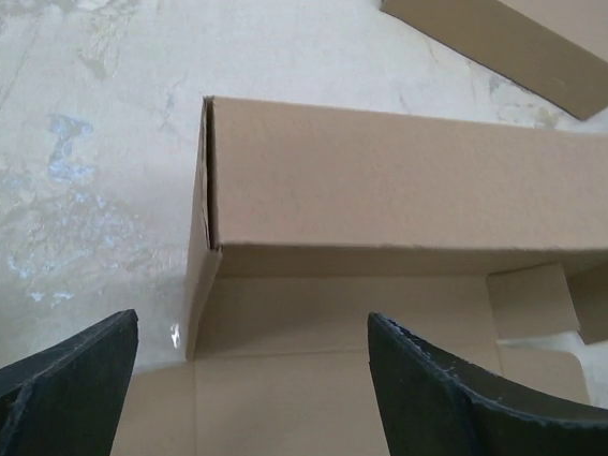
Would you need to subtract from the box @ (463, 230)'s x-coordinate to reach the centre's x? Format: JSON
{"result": "yes"}
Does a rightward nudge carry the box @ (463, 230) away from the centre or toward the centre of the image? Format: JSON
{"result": "away from the centre"}
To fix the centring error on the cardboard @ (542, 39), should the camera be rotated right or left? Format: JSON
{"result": "right"}
